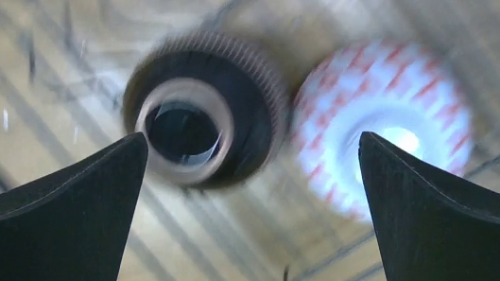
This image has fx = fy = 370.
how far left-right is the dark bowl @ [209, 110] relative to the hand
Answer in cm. left: 2.5 cm
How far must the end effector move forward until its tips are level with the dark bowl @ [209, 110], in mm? 42 mm
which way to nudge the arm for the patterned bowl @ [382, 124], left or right right
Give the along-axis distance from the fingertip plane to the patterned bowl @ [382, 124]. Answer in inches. 1.4 in
